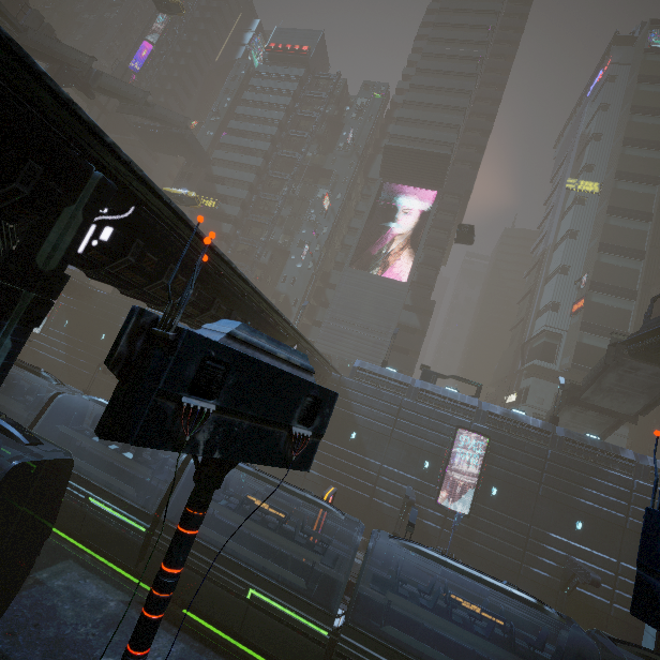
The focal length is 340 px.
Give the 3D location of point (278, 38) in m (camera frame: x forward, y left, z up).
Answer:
(60.59, 9.12, 50.95)

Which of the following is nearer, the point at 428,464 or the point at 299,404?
the point at 299,404

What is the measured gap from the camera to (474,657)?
41.0 feet

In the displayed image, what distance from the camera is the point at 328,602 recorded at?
559 inches

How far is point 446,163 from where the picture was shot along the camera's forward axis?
46.6m

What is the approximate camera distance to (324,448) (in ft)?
101

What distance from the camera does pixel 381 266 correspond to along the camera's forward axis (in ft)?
221

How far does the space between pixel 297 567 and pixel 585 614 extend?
23979mm

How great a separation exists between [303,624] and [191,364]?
44.2ft

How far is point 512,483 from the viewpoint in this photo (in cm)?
2725

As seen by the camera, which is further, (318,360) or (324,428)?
(318,360)

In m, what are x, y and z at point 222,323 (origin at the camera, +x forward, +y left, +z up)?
(4.45, 1.40, 0.09)

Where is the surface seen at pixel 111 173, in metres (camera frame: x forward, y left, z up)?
(7.64, 4.83, 3.47)

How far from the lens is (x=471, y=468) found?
2812 cm

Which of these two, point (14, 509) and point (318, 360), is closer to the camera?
point (14, 509)

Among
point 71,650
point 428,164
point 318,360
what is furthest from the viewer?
point 428,164

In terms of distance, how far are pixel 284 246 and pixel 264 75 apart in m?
31.9

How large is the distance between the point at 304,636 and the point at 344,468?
17.9 metres

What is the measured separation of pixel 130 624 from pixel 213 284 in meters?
13.1

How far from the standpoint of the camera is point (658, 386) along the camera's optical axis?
27301 mm

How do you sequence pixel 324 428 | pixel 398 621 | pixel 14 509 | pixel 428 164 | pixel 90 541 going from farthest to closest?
1. pixel 428 164
2. pixel 90 541
3. pixel 398 621
4. pixel 14 509
5. pixel 324 428

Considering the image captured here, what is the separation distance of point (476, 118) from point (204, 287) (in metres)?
59.8

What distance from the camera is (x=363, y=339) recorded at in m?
44.3
